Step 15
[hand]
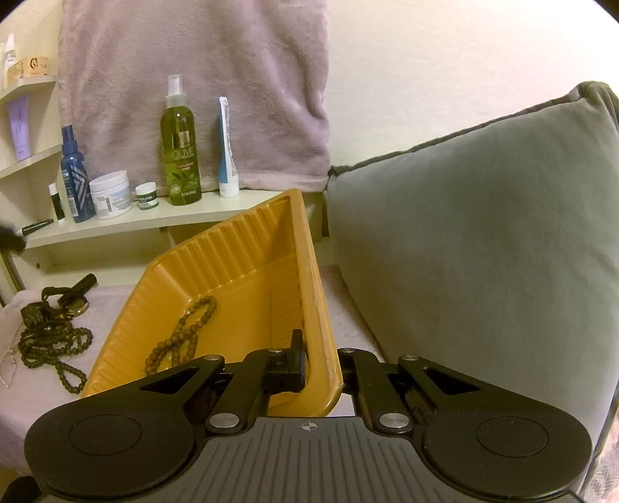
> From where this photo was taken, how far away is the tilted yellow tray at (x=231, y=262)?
Around 28.4 cm
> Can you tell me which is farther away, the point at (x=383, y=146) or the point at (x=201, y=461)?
The point at (x=383, y=146)
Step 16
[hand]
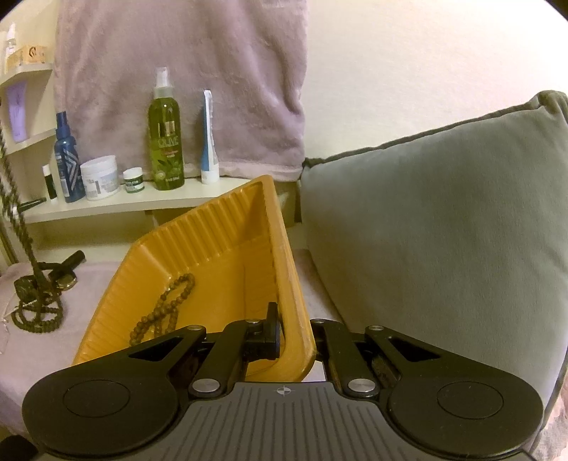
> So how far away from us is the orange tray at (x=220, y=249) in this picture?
Around 28.3 cm
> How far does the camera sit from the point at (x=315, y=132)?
Around 34.9 cm
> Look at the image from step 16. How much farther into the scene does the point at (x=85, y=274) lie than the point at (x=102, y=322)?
Around 12.0 cm
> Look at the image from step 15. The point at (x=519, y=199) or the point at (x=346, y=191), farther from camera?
The point at (x=346, y=191)
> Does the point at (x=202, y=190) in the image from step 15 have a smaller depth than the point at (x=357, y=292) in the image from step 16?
No
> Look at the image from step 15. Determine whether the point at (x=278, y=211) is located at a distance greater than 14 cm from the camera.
Yes
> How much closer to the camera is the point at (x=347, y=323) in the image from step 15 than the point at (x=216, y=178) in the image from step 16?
5.3 cm
